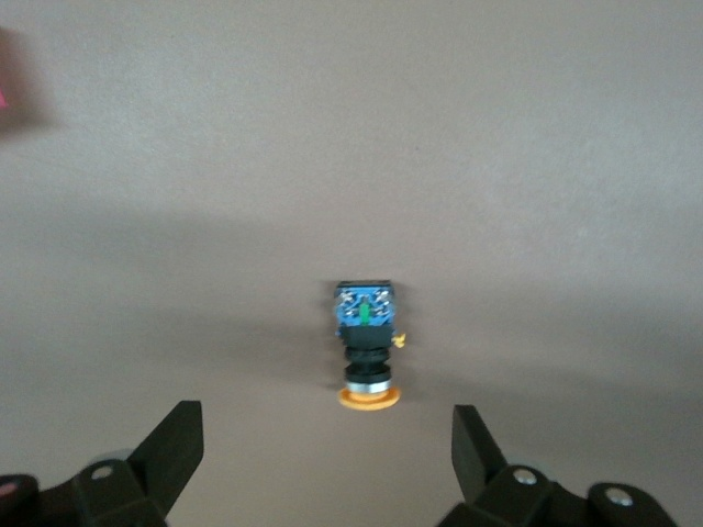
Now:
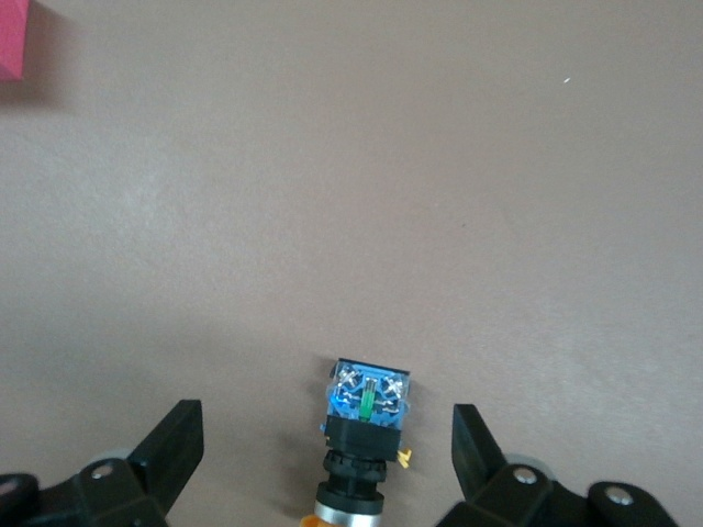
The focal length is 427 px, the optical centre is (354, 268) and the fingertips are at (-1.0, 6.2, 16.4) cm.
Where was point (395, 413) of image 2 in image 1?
[387, 314]
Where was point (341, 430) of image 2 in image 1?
[350, 335]
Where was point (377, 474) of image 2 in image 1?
[382, 356]
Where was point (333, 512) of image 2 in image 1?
[357, 385]
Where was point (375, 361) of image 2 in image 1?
[365, 276]
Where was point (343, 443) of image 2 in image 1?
[354, 342]
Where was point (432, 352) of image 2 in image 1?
[408, 259]
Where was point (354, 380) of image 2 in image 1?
[351, 298]
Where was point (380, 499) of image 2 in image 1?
[388, 369]
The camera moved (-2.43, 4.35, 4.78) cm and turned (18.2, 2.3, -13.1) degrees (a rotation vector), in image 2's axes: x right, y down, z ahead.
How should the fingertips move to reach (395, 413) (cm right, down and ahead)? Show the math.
In image 1: (387, 314)
Lens distortion: small
Without the rotation = (387, 314) rotated by (-18.2, -2.3, 13.1) degrees = (343, 465)
Parallax in x = 343 - 395 = -52 px
Pixels from centre = 343 - 354 = -11 px
Depth = (focal length * move right - pixels from centre * move ahead) / parallax = (427 * (-2.43) - (-11) * 4.78) / (-52) = (-1037.61 - (-52.58)) / (-52) = -985.03 / (-52) = 18.9 cm
Right of the camera = (x - centre x) * depth / focal length = (395 - 354) * 18.9 / 427 = 1.8 cm
Down from the camera = (y - centre y) * depth / focal length = (413 - 268) * 18.9 / 427 = 6.4 cm
Offset = (right, down, depth) - fingertips = (1.8, 6.4, 18.9) - (-1.0, 6.2, 16.4) = (2.8, 0.2, 2.5) cm
Would closing now pinch that exact spot? no
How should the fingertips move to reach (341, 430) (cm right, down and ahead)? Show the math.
In image 1: (350, 335)
Lens distortion: small
Without the rotation = (350, 335) rotated by (-18.2, -2.3, 13.1) degrees = (298, 480)
Parallax in y = 480 - 430 = 50 px
Pixels from centre = 480 - 268 = 212 px
Depth = (focal length * move down - pixels from centre * move ahead) / parallax = (427 * 4.35 - 212 * 4.78) / 50 = (1857.45 - 1013.36) / 50 = 844.09 / 50 = 16.9 cm
Right of the camera = (x - centre x) * depth / focal length = (341 - 354) * 16.9 / 427 = -0.5 cm
Down from the camera = (y - centre y) * depth / focal length = (430 - 268) * 16.9 / 427 = 6.4 cm
Offset = (right, down, depth) - fingertips = (-0.5, 6.4, 16.9) - (-1.0, 6.2, 16.4) = (0.5, 0.2, 0.5) cm
Would closing now pinch that exact spot? maybe
